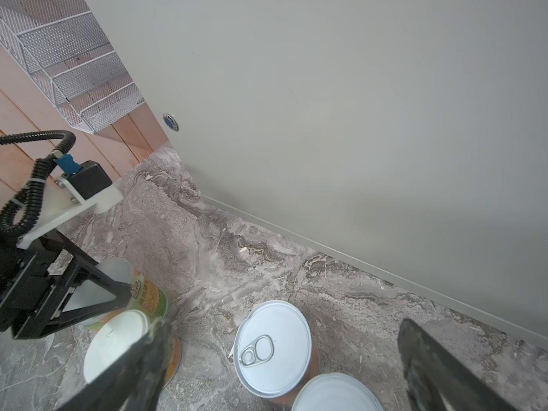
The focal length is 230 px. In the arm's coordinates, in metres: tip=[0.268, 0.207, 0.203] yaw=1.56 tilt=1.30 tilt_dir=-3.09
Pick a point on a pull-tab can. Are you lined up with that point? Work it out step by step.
Pull-tab can: pixel (272, 350)
Where the gripper would land if lowered straight down: (319, 395)
Offset right in the image ≈ -0.039 m
Offset up in the image ≈ 0.033 m
Image right, in the arm's axes = (cos(yaw), sin(yaw)) = (cos(1.56), sin(1.56)) = (0.011, 1.000)
Image up, in the arm's axes = (-sin(yaw), cos(yaw)) = (-1.000, 0.011)
Move = offset right × image right + offset up × image up = -0.039 × (0.011, 1.000) + 0.033 × (-1.000, 0.011) = (-0.033, -0.039) m
New position = tip + move = (0.268, 0.207) + (-0.033, -0.039) = (0.235, 0.168) m
Distance to move = √((-0.033)² + (-0.039)²) = 0.051 m
Lined up (within 0.02 m)? 0.051 ≥ 0.02, so no
